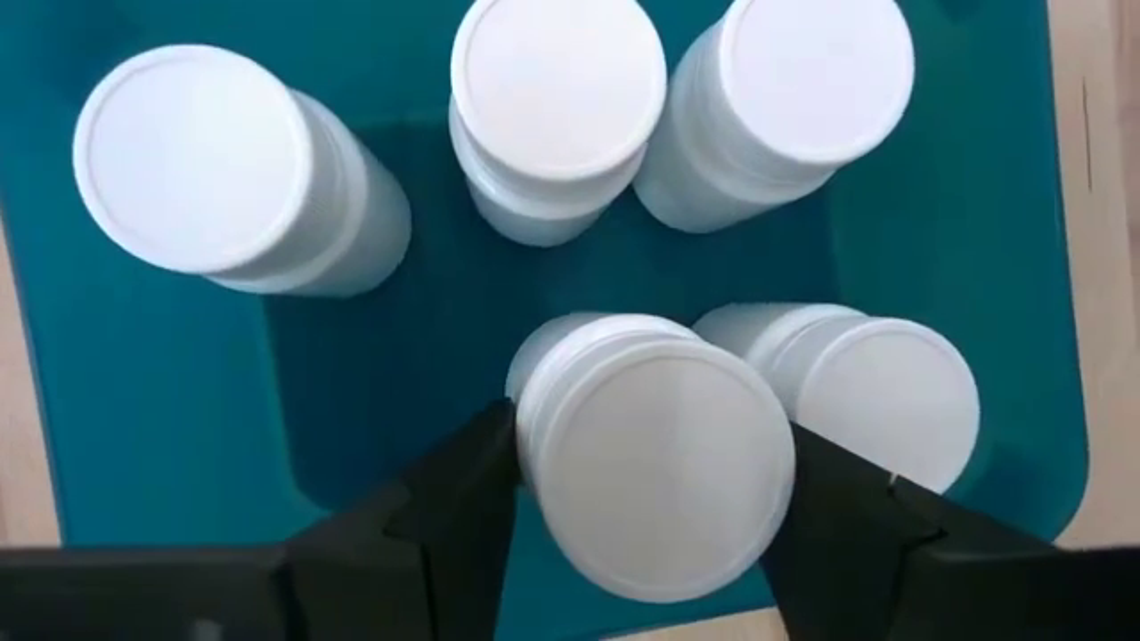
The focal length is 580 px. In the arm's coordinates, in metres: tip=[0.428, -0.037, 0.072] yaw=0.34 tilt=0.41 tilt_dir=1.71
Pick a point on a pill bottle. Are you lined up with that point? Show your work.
Pill bottle: pixel (658, 467)
Where the gripper would land: (628, 426)
Error right in the picture ≈ -0.002 m
Error up in the picture ≈ -0.002 m
Picture right, in the arm's axes = (cos(yaw), sin(yaw)) = (cos(0.34), sin(0.34)) = (0.943, 0.333)
Picture up, in the arm's axes = (-sin(yaw), cos(yaw)) = (-0.333, 0.943)
Move = error right × picture right + error up × picture up = -0.002 × (0.943, 0.333) + (-0.002) × (-0.333, 0.943) = (-0.001, -0.003) m
New position = tip + move = (0.428, -0.037) + (-0.001, -0.003) = (0.427, -0.040) m
Length of the move = √((-0.001)² + (-0.003)²) = 0.003 m
Lined up (within 0.02 m)? 0.003 < 0.02, so yes
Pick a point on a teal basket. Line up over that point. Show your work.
Teal basket: pixel (161, 392)
Where the gripper would land: (628, 426)
Error right in the picture ≈ -0.094 m
Error up in the picture ≈ 0.006 m
Picture right, in the arm's axes = (cos(yaw), sin(yaw)) = (cos(0.34), sin(0.34)) = (0.943, 0.333)
Picture up, in the arm's axes = (-sin(yaw), cos(yaw)) = (-0.333, 0.943)
Move = error right × picture right + error up × picture up = -0.094 × (0.943, 0.333) + 0.006 × (-0.333, 0.943) = (-0.091, -0.026) m
New position = tip + move = (0.428, -0.037) + (-0.091, -0.026) = (0.337, -0.063) m
Length of the move = √((-0.091)² + (-0.026)²) = 0.095 m
Lined up before the move (within 0.02 m)? 0.095 ≥ 0.02, so no
